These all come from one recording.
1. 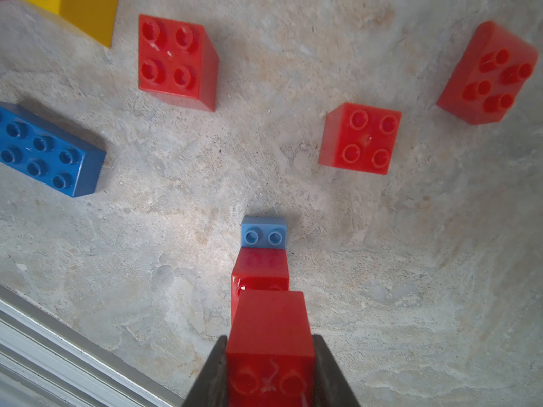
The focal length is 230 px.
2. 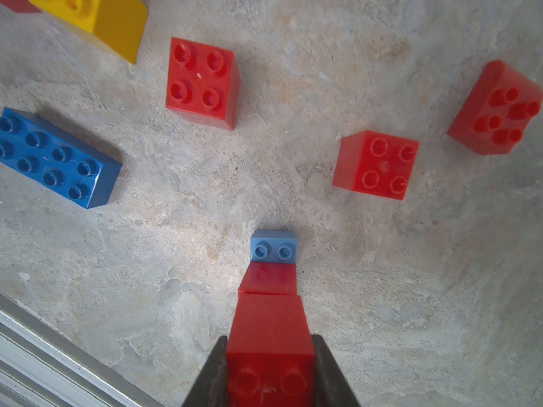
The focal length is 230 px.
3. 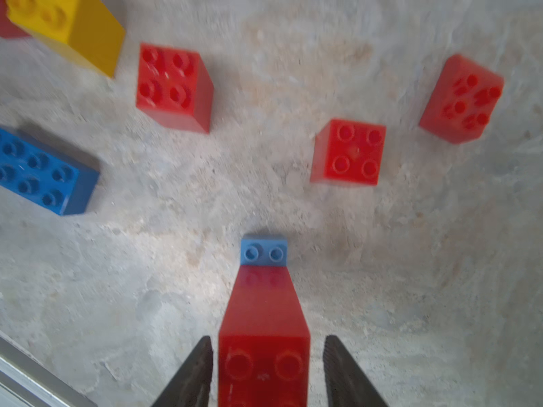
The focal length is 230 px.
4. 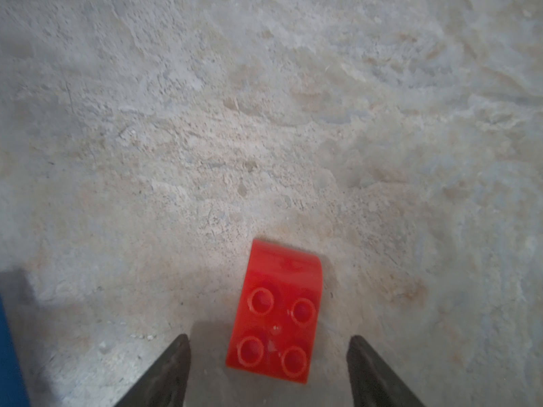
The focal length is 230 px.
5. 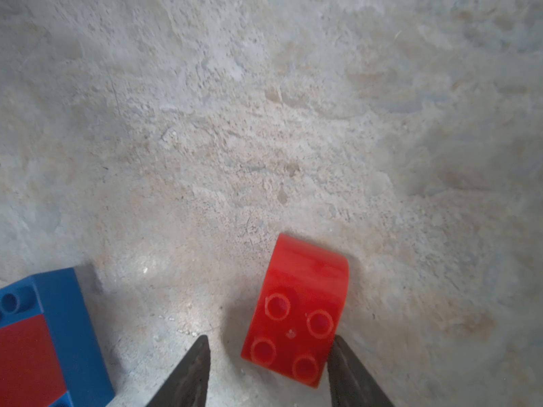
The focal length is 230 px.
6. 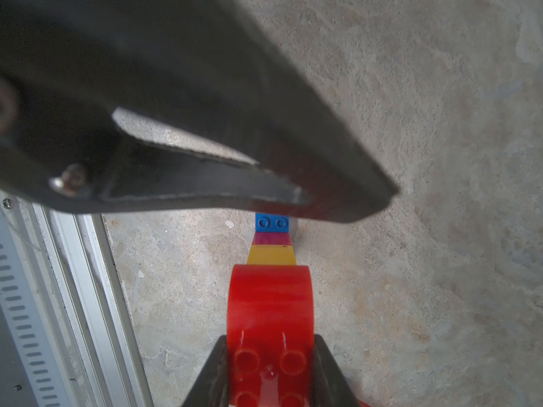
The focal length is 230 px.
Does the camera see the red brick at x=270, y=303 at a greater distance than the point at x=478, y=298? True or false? false
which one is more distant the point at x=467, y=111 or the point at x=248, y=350 the point at x=467, y=111
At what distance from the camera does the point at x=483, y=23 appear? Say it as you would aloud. twenty centimetres
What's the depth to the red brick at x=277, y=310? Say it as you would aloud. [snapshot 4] nine centimetres
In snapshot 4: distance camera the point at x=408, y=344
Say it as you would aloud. eleven centimetres
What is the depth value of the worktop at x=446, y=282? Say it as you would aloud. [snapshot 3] eighteen centimetres
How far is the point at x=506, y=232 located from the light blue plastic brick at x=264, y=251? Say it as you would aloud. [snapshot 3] nineteen centimetres
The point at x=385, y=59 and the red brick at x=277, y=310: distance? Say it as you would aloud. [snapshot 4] sixteen centimetres
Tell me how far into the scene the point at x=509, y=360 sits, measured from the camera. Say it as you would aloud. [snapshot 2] twenty centimetres
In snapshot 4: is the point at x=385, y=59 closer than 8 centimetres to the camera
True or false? false
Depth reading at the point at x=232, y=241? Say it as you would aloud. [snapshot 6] twenty-three centimetres
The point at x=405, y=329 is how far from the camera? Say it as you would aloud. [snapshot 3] eighteen centimetres
